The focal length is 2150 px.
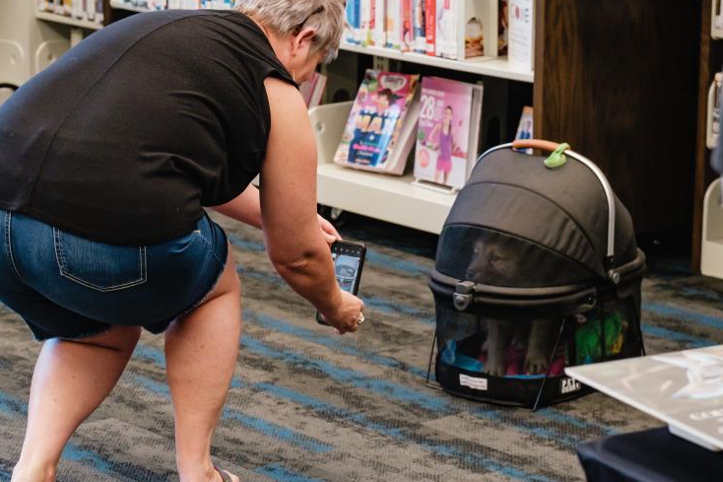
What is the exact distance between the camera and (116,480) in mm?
3998

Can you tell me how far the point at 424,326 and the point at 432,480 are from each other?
157 centimetres

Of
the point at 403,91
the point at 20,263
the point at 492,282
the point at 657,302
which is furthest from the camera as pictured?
the point at 403,91

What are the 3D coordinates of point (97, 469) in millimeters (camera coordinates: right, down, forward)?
(-502, 433, 4083)

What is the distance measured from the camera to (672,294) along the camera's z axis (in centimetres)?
599

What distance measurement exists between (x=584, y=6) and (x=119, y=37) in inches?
111

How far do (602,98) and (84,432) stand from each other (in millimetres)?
2327

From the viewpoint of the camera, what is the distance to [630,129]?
636 centimetres

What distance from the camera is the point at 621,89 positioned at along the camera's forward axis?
6262 millimetres

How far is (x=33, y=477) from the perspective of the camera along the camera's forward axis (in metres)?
3.51

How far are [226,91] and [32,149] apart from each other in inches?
12.2

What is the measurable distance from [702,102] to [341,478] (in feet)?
7.80

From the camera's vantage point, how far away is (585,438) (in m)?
4.35

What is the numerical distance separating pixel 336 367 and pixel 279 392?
312 mm

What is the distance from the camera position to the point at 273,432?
442 cm

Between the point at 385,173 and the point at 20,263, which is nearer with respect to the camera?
the point at 20,263

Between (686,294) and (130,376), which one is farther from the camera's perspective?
(686,294)

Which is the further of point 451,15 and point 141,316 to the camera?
point 451,15

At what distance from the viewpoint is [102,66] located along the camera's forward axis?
10.8ft

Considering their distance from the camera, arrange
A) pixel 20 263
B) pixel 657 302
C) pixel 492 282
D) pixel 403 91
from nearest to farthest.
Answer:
pixel 20 263
pixel 492 282
pixel 657 302
pixel 403 91

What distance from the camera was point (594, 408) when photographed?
4.63 m

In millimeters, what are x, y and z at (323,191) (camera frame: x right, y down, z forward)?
(-126, -163, 7136)

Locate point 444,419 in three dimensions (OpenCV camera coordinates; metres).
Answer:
(0.18, 0.38, 4.53)
